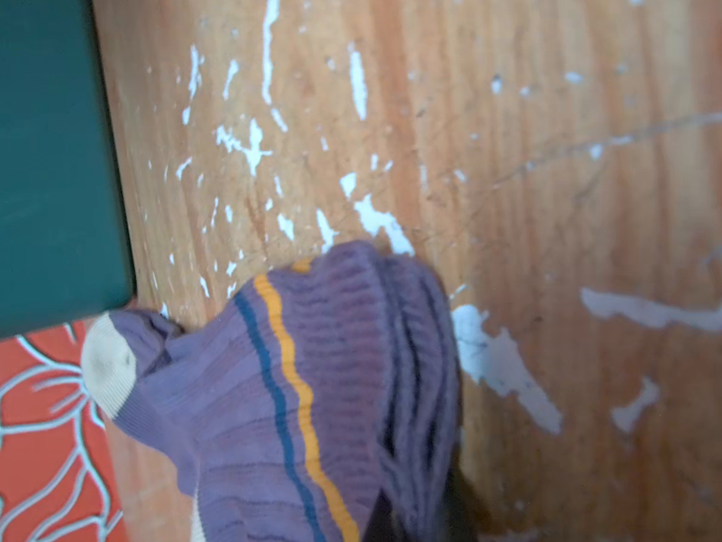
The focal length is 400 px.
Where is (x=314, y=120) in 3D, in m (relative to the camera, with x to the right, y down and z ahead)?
(-0.012, -0.039, 0.113)

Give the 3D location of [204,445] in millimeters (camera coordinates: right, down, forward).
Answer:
(-70, 75, 197)

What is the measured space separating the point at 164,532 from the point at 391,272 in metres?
0.402

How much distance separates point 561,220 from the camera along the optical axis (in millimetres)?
64

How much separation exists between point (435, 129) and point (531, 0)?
0.027 m

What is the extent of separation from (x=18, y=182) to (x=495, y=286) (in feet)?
0.946

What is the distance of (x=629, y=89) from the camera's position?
0.053 metres

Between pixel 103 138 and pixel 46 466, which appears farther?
pixel 46 466

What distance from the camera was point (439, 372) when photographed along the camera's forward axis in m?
0.086

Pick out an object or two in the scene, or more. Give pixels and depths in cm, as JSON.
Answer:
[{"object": "purple sock", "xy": [282, 391], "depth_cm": 13.4}]

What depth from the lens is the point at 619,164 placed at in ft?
0.182

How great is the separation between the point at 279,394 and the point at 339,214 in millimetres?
62

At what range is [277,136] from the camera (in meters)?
0.130

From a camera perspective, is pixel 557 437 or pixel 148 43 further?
pixel 148 43

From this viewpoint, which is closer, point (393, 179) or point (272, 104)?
point (393, 179)

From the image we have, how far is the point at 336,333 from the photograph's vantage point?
10.8 centimetres

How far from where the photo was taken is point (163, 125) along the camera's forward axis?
0.211 metres

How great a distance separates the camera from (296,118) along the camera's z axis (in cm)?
12.0
